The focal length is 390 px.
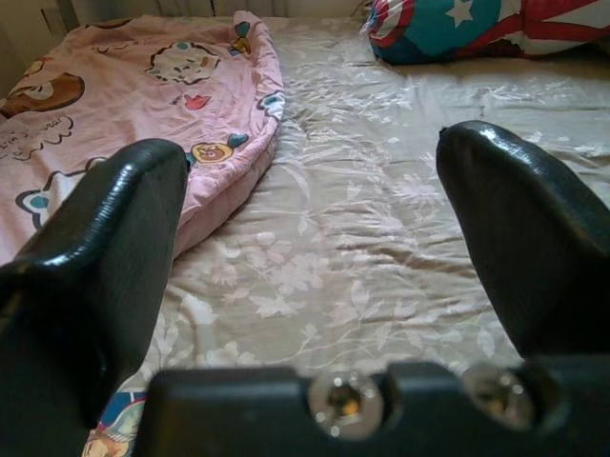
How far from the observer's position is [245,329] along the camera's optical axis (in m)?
0.459

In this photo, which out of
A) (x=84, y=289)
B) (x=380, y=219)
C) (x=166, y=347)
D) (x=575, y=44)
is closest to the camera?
(x=84, y=289)

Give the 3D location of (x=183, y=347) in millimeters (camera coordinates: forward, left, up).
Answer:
(441, 139, -142)

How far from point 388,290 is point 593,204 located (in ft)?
1.500

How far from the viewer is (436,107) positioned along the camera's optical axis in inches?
33.49

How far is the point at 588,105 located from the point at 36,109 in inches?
46.73

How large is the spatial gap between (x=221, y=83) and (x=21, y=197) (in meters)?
0.478

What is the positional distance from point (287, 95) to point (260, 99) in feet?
0.335

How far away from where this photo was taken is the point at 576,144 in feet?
2.475

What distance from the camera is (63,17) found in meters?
1.264

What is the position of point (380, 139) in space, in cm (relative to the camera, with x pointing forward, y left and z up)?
(76.4, -15.0, 16.9)

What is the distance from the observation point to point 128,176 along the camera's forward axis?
0.069m

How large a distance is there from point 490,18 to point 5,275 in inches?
45.36

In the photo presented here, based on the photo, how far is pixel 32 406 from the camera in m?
0.050

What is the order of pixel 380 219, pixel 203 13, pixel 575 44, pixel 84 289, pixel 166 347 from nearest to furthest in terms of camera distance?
pixel 84 289, pixel 166 347, pixel 380 219, pixel 575 44, pixel 203 13

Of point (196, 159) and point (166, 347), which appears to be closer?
point (166, 347)

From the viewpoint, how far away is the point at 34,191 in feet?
1.980

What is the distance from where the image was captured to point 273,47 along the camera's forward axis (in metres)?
0.955

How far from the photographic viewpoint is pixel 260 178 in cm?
66.6

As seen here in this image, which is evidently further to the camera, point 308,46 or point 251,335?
point 308,46

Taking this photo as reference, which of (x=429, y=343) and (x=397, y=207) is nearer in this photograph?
(x=429, y=343)

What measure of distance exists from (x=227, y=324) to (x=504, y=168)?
1.421 feet

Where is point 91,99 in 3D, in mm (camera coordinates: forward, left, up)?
(821, 457, 268)
